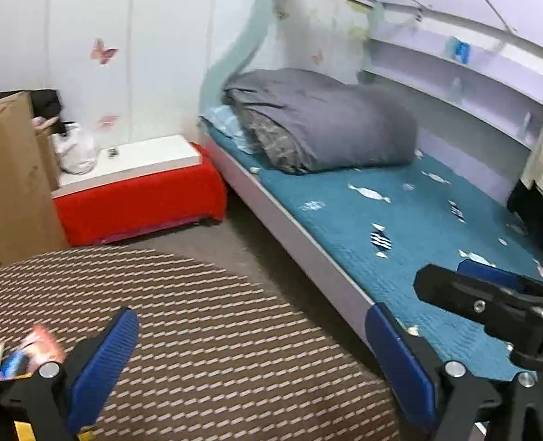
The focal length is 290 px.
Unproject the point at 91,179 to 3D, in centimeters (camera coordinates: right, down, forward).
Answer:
(-74.7, -17.7, 104.1)

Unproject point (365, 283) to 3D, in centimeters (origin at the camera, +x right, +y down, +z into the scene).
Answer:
(25.2, 16.7, 73.6)

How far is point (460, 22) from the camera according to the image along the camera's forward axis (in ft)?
3.732

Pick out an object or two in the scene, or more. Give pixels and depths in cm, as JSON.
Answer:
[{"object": "round brown woven table", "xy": [201, 361], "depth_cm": 23.5}]

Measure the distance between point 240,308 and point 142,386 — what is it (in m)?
0.128

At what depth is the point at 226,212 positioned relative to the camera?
1604 millimetres

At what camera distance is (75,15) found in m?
0.825

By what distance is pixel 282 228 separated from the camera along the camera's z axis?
1021 mm

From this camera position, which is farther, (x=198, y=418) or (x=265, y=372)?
(x=265, y=372)

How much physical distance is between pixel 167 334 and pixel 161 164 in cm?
108.5

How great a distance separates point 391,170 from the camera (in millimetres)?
1341

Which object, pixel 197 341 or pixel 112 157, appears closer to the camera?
pixel 197 341

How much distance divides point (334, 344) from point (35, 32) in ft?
5.002

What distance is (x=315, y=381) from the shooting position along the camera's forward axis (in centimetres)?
23.3

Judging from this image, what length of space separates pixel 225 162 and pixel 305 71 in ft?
2.477

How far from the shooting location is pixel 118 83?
1141 millimetres

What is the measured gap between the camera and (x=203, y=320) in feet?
0.892
